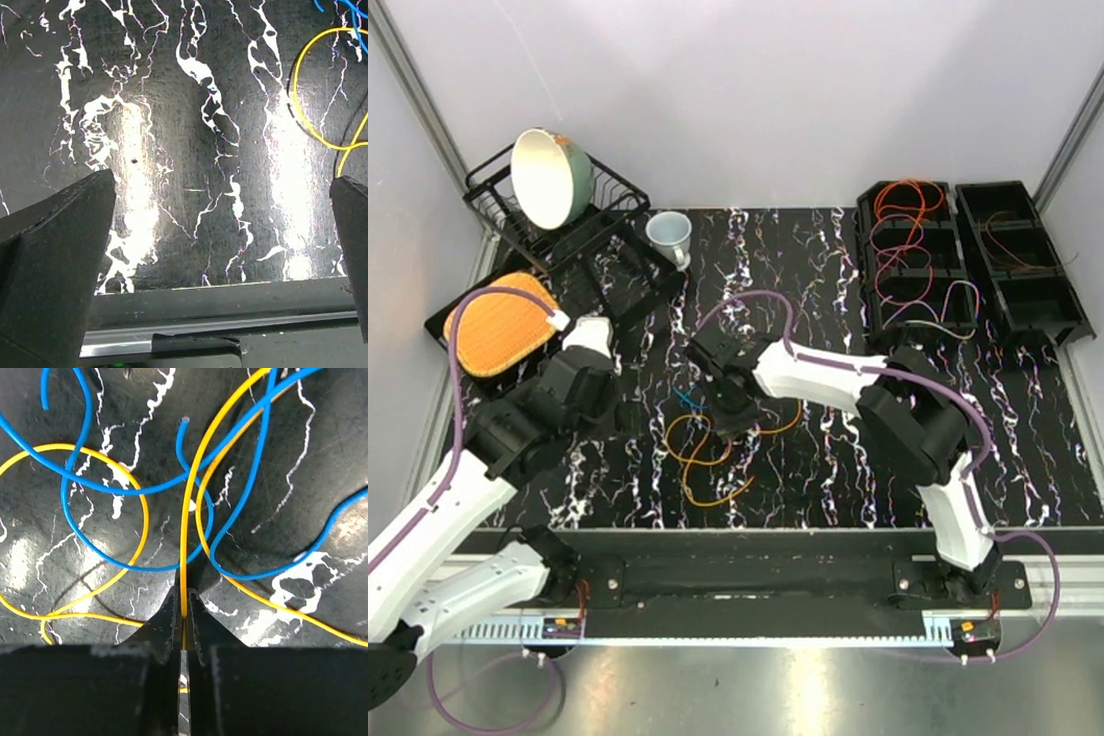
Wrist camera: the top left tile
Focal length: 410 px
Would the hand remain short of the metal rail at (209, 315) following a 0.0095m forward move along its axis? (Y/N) Y
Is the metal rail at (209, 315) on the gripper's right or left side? Left, no doubt.
